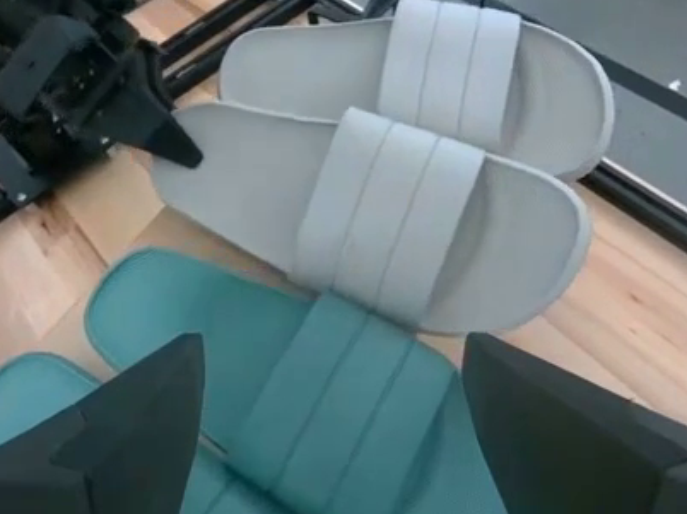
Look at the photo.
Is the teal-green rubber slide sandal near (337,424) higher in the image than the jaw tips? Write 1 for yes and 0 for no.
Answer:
0.
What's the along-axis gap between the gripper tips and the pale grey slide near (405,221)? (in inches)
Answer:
I'd say 6.7 in.
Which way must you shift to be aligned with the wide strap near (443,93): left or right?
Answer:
Right.
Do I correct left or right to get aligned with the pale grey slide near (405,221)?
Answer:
Looks like right.
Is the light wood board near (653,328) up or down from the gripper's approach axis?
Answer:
It's down.
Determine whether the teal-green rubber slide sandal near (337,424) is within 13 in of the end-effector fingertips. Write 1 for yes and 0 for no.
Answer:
1
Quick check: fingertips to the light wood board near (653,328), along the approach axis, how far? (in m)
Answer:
0.302 m more.
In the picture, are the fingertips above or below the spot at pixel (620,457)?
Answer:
The fingertips appear above the spot at pixel (620,457) in the picture.
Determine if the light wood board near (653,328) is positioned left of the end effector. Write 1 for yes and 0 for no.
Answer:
0
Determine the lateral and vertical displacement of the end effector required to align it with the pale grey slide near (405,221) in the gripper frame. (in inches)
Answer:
Shift 1.9 in right and 1.0 in down.
